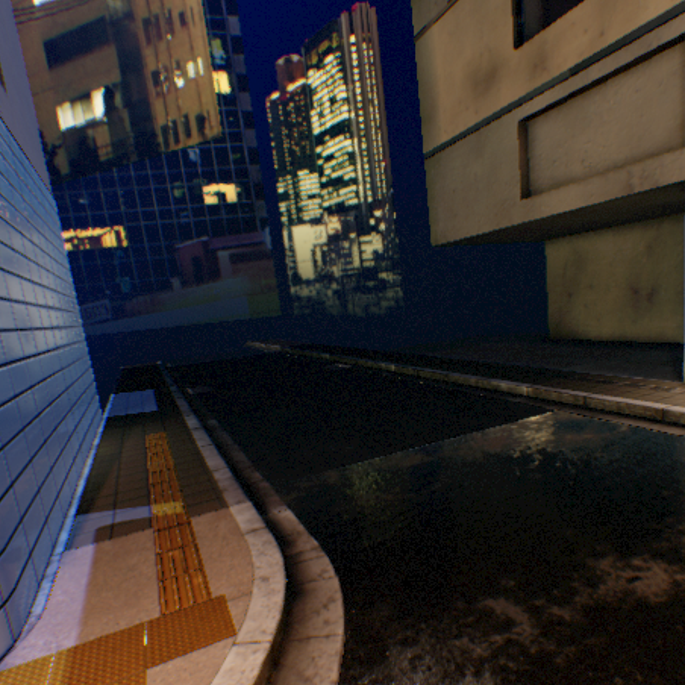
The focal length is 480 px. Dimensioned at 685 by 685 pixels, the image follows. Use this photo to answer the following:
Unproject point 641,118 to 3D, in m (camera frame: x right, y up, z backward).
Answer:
(5.22, 3.84, -8.31)

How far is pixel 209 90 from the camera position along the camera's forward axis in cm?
2600

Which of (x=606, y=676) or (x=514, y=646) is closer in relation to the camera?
(x=606, y=676)

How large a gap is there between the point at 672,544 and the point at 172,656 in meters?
3.64

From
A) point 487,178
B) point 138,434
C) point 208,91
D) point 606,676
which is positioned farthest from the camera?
point 208,91

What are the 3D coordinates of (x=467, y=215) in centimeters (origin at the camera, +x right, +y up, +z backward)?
(331, 322, -1270)

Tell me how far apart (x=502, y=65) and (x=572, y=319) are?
25.7 ft

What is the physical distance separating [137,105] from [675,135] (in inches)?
1083

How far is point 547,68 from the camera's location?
9.81m

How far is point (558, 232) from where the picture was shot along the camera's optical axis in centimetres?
1359

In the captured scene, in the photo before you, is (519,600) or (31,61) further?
(31,61)

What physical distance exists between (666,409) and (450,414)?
3358 mm

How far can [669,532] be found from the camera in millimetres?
3589

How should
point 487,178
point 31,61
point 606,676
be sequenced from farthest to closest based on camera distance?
point 31,61 > point 487,178 > point 606,676

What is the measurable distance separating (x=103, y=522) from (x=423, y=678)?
12.4 ft

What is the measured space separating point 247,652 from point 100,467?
17.1ft

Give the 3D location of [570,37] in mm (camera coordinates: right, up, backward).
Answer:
(4303, 5635, -9239)

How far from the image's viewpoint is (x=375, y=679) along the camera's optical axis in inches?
102

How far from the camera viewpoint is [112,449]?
8.09m

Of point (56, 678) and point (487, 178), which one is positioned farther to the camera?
point (487, 178)

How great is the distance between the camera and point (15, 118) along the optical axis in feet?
25.8

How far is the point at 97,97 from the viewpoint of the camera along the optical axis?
29557 mm

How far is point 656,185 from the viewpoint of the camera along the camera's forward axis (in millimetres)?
7851
